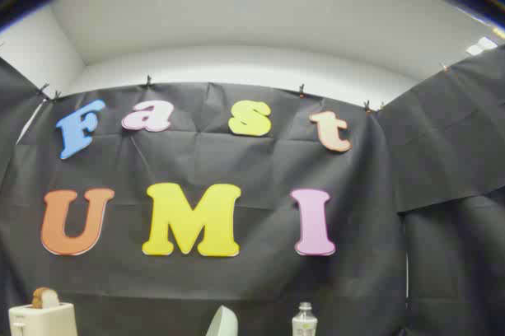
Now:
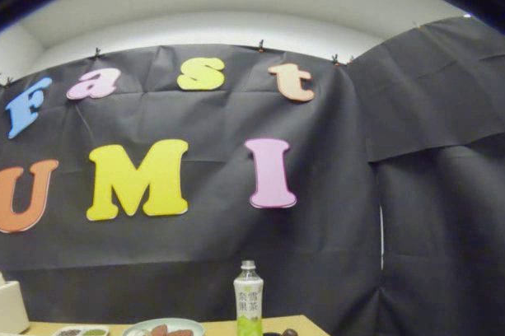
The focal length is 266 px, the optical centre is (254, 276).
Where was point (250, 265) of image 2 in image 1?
[307, 306]
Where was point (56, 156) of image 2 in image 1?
[111, 186]
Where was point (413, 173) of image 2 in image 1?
[437, 222]
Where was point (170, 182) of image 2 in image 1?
[224, 225]
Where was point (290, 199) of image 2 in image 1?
[330, 248]
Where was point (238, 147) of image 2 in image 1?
[284, 196]
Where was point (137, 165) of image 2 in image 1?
[193, 206]
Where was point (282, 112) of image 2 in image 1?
[322, 162]
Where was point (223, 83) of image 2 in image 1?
[270, 130]
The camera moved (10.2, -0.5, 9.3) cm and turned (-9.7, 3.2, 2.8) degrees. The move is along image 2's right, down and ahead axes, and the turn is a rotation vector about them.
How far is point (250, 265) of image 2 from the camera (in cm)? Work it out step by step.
Match in image 1: (307, 306)
Lens distortion: too large to triangulate
Depth ≈ 54.7 cm
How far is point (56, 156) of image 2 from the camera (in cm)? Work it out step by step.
Match in image 1: (111, 186)
Lens distortion: too large to triangulate
Depth ≈ 65.9 cm
